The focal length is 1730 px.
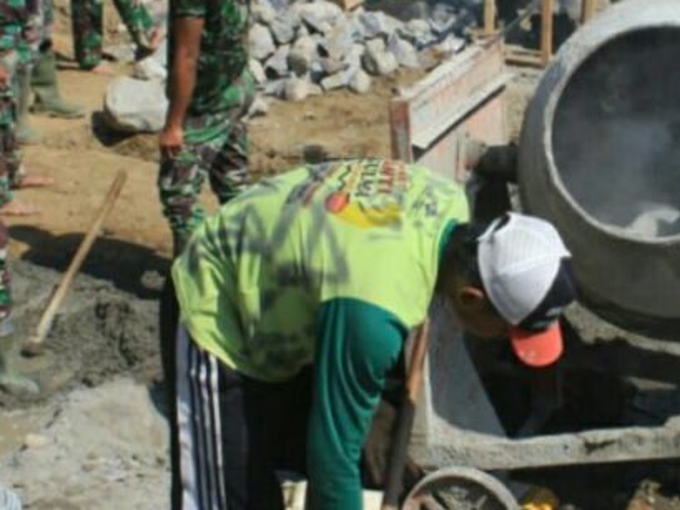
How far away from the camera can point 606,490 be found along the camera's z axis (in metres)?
5.32

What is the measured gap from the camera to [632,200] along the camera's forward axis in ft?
17.2

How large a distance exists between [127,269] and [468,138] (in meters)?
2.40

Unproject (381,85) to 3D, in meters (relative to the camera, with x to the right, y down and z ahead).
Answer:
(0.24, -1.00, 10.14)

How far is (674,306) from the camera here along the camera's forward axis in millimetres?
4798

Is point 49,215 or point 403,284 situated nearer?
point 403,284

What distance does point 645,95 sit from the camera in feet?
17.3

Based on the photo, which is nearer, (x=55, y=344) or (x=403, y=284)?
(x=403, y=284)

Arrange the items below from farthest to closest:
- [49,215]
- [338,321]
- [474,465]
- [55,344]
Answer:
1. [49,215]
2. [55,344]
3. [474,465]
4. [338,321]

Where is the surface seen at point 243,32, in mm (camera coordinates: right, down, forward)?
(-361, -834, 6461)

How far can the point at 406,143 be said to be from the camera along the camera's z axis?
4.77m

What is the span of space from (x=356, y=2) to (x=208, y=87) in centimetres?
447

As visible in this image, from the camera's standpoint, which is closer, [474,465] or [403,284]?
[403,284]

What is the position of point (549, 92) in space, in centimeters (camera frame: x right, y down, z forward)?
(61, -47, 495)

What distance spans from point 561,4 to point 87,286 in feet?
15.3

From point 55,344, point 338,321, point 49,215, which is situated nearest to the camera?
point 338,321

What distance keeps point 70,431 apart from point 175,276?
85.3 inches

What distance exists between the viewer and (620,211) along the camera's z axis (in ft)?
17.1

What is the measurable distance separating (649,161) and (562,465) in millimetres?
981

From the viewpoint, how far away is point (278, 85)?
32.7 feet

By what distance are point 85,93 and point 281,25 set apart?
1.25 metres

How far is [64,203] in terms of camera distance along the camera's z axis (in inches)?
320

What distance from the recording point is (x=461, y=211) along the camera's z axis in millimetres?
3439
